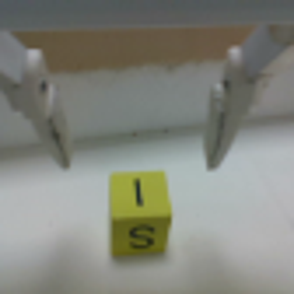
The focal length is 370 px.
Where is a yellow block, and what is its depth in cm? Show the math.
Position in the image: (141, 204)
Edge pixels: (138, 172), (142, 249)
Apparent span = sqrt((142 - 138)^2 + (249 - 172)^2) = 77 px
Actual span ≈ 4.3 cm
Depth = focal length * actual span / apparent span = 370 * 4.3 / 77 = 20.7 cm
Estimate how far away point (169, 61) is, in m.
0.257
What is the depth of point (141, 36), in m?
0.240
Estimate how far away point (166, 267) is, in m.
0.211
